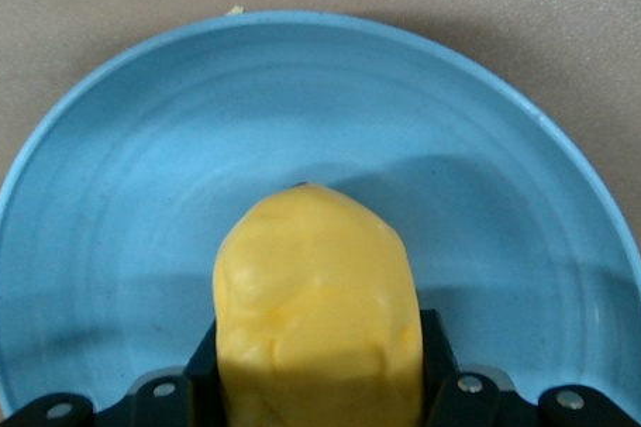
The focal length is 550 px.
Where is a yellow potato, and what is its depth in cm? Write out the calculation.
Pixel: (316, 303)
Opposite edges: (217, 330), (420, 330)
Span in the image = 420 − 217 = 203 px
True span ≈ 4.7 cm
Distance = focal length × true span / span in the image = 550 × 4.7 / 203 = 12.7 cm
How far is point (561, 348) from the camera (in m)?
0.158
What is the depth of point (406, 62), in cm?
14.9
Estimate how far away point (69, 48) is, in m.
0.175
